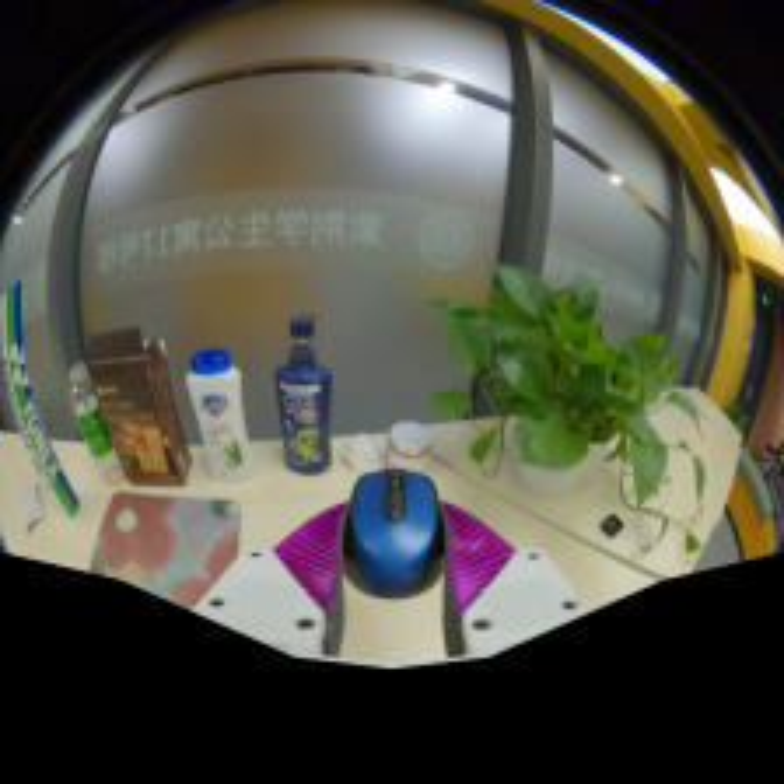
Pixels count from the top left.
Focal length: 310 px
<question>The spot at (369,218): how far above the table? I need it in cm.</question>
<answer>38.7 cm</answer>
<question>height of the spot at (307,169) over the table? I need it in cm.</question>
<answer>47.6 cm</answer>
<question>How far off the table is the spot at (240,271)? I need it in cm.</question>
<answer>28.9 cm</answer>
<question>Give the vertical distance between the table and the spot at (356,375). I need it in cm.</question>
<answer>7.7 cm</answer>
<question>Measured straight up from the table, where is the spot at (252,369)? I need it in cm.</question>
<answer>9.8 cm</answer>
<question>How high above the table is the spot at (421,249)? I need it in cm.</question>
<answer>33.9 cm</answer>
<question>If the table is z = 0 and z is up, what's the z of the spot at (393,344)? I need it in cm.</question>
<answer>14.3 cm</answer>
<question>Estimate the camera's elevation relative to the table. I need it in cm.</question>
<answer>34.4 cm</answer>
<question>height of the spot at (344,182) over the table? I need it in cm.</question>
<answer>45.4 cm</answer>
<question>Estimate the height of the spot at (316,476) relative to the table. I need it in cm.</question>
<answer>0.0 cm</answer>
